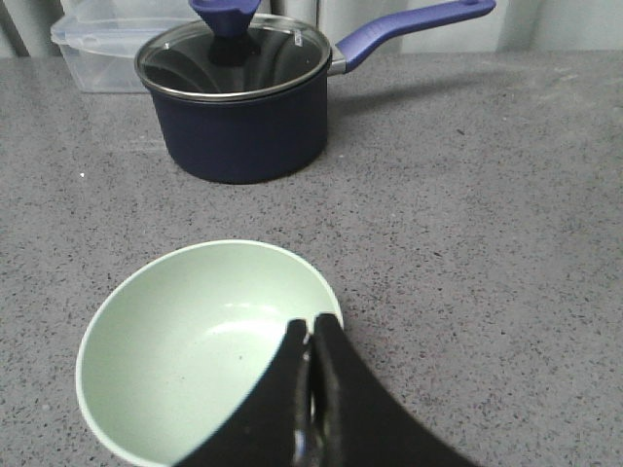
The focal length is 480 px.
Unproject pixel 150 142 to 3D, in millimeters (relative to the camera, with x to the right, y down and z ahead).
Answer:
(-158, -80, 482)

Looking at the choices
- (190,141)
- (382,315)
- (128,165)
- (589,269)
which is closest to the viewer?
(382,315)

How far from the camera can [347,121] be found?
0.498 metres

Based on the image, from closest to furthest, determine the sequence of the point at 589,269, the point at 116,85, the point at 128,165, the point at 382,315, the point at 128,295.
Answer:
the point at 128,295 → the point at 382,315 → the point at 589,269 → the point at 128,165 → the point at 116,85

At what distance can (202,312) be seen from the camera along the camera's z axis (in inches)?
12.25

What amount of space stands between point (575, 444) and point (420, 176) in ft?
0.777

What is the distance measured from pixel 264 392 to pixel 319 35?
0.410m

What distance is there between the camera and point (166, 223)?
1.290ft

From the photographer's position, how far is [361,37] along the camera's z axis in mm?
448

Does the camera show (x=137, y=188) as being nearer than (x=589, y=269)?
No

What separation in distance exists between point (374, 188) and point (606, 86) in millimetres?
320

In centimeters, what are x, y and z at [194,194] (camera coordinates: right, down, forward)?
(-10.0, -2.5, 41.9)

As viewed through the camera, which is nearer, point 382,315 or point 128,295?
point 128,295

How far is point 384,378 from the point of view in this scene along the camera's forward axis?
28.6 cm

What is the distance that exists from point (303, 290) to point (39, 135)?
0.369m

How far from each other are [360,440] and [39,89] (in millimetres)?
632

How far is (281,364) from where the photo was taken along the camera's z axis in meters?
0.089

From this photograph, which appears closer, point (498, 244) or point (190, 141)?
point (498, 244)

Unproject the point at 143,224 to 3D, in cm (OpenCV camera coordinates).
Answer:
(-13.5, 0.2, 39.3)

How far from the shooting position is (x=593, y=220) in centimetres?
37.8

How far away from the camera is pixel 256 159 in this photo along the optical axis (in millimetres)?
407

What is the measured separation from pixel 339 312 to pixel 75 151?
0.351 m

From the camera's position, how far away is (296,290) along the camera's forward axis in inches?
11.50
